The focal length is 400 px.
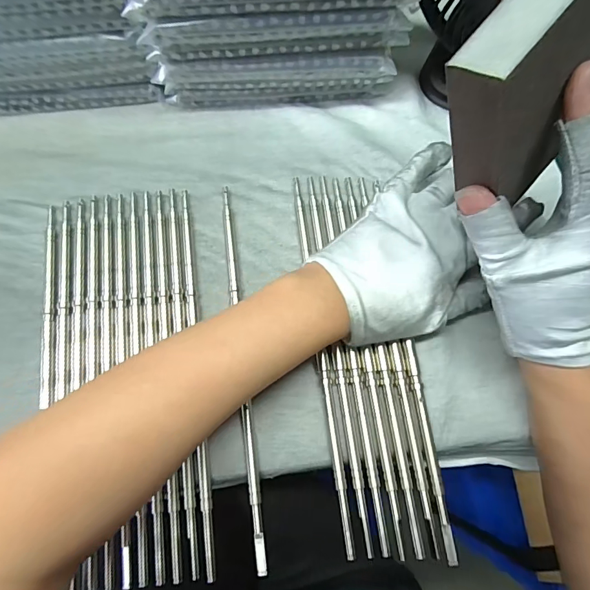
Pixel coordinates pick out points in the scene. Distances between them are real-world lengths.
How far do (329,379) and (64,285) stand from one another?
201 mm

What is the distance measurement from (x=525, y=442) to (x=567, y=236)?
153 mm

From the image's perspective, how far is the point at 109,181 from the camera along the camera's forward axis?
32.7 cm

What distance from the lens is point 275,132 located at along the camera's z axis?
0.340 meters

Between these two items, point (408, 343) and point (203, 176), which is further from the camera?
point (203, 176)

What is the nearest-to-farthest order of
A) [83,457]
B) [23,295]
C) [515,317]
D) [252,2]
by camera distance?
[83,457], [515,317], [252,2], [23,295]

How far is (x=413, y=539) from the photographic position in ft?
0.804

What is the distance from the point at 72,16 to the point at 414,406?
0.349 m

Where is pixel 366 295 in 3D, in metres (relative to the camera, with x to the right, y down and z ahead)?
(0.043, 0.000, 0.246)

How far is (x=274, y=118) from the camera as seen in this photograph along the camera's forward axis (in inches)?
13.54

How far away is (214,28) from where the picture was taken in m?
0.271

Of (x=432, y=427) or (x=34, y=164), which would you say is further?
(x=34, y=164)

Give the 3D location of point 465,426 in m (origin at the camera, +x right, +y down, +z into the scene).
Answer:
(0.114, 0.088, 0.270)

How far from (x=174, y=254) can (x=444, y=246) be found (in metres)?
0.190

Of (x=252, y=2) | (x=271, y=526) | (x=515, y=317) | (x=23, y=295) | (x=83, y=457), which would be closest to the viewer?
(x=83, y=457)

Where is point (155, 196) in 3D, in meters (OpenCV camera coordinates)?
(-0.110, -0.078, 0.318)

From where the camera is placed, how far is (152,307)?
11.29 inches

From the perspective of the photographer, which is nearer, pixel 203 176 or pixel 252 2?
pixel 252 2

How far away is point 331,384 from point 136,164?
0.782 feet

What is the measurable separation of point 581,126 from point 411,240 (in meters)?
0.104

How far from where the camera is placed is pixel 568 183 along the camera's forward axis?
0.181 metres

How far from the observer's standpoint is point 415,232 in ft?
0.851

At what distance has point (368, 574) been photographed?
355 millimetres
